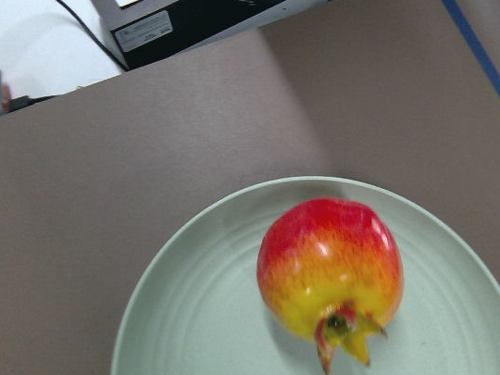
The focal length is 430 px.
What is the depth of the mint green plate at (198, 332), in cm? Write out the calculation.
Real size ≈ 20.8 cm
Edges: (137, 286), (498, 286)
Size in pixels = 498 - 137 = 361 px
Depth = focal length * real size / size in pixels = 430 * 20.8 / 361 = 24.8 cm
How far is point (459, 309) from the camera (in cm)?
25.7
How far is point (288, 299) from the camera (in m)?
0.217
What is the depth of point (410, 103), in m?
0.318
